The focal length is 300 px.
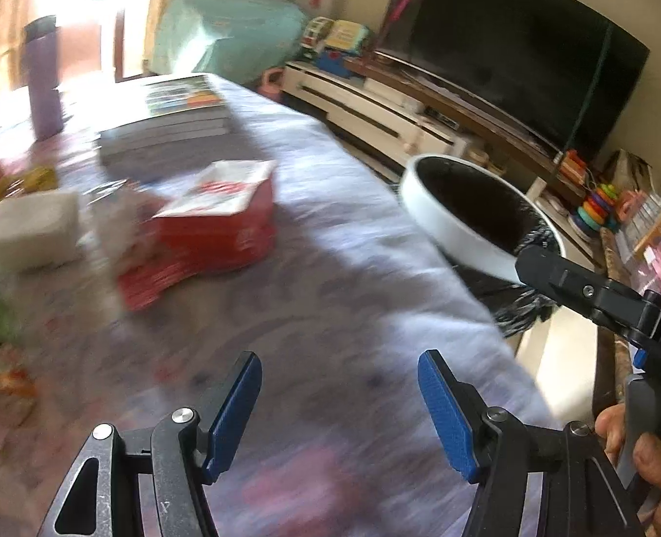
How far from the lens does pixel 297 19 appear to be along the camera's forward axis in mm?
1321

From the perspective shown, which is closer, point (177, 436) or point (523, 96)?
point (177, 436)

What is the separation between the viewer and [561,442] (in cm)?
5.7

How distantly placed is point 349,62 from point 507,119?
765 millimetres

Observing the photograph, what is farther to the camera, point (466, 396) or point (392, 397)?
point (392, 397)

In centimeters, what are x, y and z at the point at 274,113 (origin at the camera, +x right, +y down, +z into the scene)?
(-7.3, -20.1, 35.8)

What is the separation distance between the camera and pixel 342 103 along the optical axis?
52.75 inches

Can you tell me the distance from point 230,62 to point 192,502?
1753mm

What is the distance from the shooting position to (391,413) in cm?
14.3

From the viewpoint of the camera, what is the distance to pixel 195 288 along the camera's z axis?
16.4 centimetres

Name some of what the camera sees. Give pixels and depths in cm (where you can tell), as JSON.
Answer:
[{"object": "white crumpled pack", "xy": [31, 230]}, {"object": "cloth-covered worktop", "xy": [336, 257], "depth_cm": 20.3}, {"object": "purple bottle", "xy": [44, 80]}]

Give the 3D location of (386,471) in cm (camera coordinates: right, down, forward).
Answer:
(2.6, 9.6, 12.1)

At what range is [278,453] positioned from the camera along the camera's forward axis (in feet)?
0.39

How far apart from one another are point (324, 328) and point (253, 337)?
0.04 meters

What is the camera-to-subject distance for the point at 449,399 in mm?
83

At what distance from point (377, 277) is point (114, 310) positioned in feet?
0.54

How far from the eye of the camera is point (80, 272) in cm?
15.1

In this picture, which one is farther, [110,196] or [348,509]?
[110,196]
